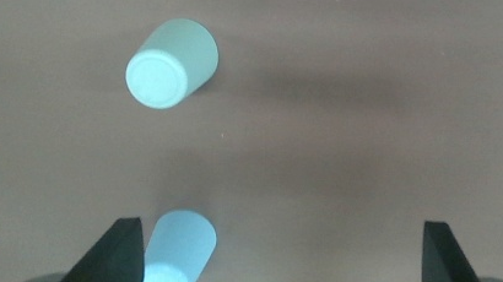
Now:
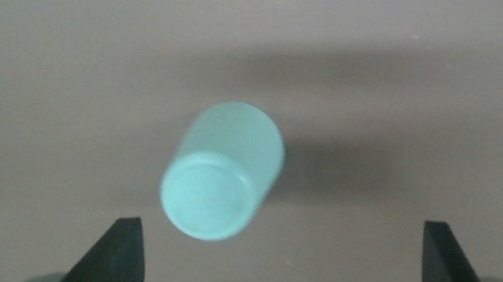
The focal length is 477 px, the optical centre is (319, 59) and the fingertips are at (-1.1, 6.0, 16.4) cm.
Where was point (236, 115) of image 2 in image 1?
[183, 28]
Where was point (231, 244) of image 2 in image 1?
[173, 114]
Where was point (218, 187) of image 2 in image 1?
[163, 73]
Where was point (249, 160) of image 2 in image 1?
[186, 57]
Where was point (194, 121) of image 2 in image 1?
[153, 31]
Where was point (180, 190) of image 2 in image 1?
[137, 73]
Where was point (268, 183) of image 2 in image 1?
[202, 76]
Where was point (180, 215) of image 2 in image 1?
[137, 89]
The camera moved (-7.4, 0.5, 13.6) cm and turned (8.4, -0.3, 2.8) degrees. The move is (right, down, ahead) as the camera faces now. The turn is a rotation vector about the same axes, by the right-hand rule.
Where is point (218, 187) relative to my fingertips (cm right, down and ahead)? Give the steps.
Same point in image 1: (163, 73)
Lens distortion: small
With the camera's turn undone = (163, 73) rotated by (-8.4, 0.3, -2.8) degrees = (166, 151)
Shift in x = 166 − 218 = -52 px
Pixels from centre = 166 − 319 = -153 px
Depth = (focal length × move right − pixels from centre × move ahead) ÷ shift = (477 × (-7.4) − (-153) × 13.6) ÷ (-52) = (-3529.8 − (-2080.8)) ÷ (-52) = -1449 ÷ (-52) = 27.9 cm
Right of the camera = (x − centre x) × depth ÷ focal length = (218 − 319) × 27.9 ÷ 477 = -5.9 cm
Down from the camera = (y − centre y) × depth ÷ focal length = (187 − 59) × 27.9 ÷ 477 = 7.5 cm
From the fingertips = (right, down, depth) − fingertips = (-5.9, 7.5, 27.9) − (-1.1, 6.0, 16.4) = (-4.8, 1.5, 11.5) cm
Between the fingers? no
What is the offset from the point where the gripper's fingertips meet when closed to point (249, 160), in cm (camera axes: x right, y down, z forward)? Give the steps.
Same point in image 1: (186, 57)
Lens distortion: small
With the camera's turn undone = (186, 57) rotated by (-8.4, 0.3, -2.8) degrees = (189, 134)
Shift in x = 189 − 249 = -60 px
Pixels from centre = 189 − 319 = -130 px
Depth = (focal length × move right − pixels from centre × move ahead) ÷ shift = (477 × (-7.4) − (-130) × 13.6) ÷ (-60) = (-3529.8 − (-1768)) ÷ (-60) = -1761.8 ÷ (-60) = 29.4 cm
Right of the camera = (x − centre x) × depth ÷ focal length = (249 − 319) × 29.4 ÷ 477 = -4.3 cm
Down from the camera = (y − centre y) × depth ÷ focal length = (160 − 59) × 29.4 ÷ 477 = 6.2 cm
From the fingertips = (right, down, depth) − fingertips = (-4.3, 6.2, 29.4) − (-1.1, 6.0, 16.4) = (-3.2, 0.2, 13.0) cm
Between the fingers? no
